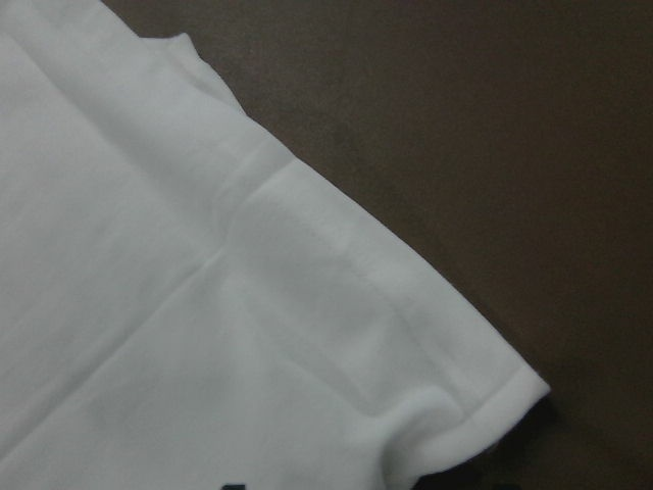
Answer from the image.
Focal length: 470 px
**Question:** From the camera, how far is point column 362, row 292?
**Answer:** 17.6cm

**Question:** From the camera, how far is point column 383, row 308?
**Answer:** 17.3cm

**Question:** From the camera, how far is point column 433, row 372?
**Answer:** 16.4cm

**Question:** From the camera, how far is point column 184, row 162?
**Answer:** 20.3cm

